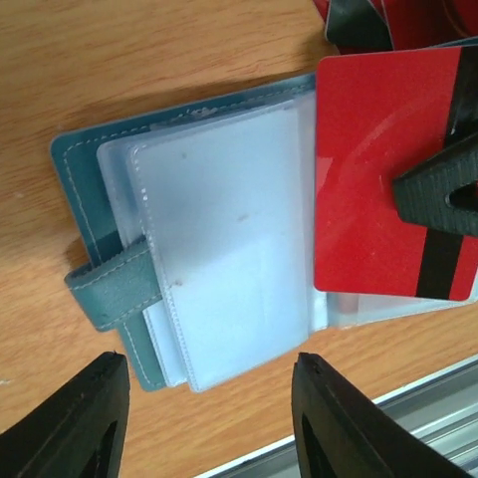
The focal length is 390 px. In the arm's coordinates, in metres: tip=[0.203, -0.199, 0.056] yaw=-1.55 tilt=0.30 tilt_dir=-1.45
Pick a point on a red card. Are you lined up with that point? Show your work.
Red card: pixel (391, 109)
Spot straight below the gripper: (179, 298)
Error right in the picture ~ 0.063 m
Error up in the picture ~ 0.058 m
Picture right, in the arm's axes = (cos(yaw), sin(yaw)) = (cos(-1.55), sin(-1.55)) = (0.021, -1.000)
Picture up, in the arm's axes = (-sin(yaw), cos(yaw)) = (1.000, 0.021)
Move = error right * picture right + error up * picture up = 0.063 * (0.021, -1.000) + 0.058 * (1.000, 0.021) = (0.059, -0.062) m
Goal = tip + move = (0.203, -0.199) + (0.059, -0.062) = (0.262, -0.261) m
Length of the move = sqrt(0.059**2 + (-0.062)**2) = 0.086 m
Lined up (within 0.02 m)? 0.086 >= 0.02, so no
